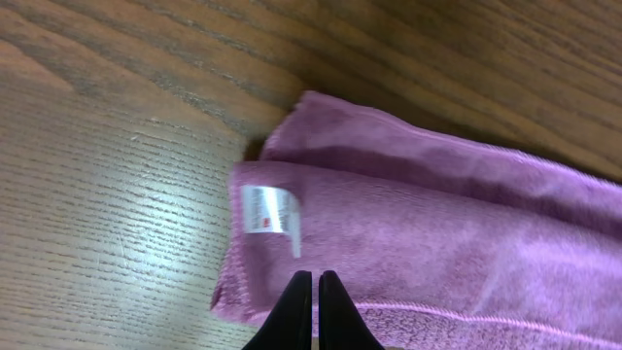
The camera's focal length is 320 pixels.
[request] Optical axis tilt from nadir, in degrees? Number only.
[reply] 16
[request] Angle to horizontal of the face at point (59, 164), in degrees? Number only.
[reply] 0
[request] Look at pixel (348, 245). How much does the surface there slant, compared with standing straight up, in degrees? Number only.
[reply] 85
